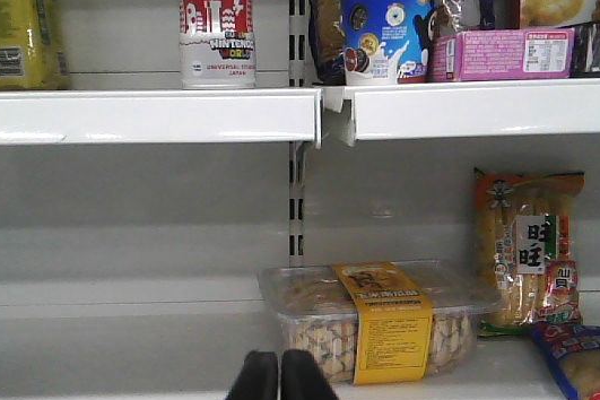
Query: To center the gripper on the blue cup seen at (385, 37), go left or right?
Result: right
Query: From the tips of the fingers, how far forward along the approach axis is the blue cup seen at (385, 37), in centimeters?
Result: about 37.7 centimeters
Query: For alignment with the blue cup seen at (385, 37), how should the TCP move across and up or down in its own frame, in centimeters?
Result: right 8.9 centimeters, then up 6.8 centimeters
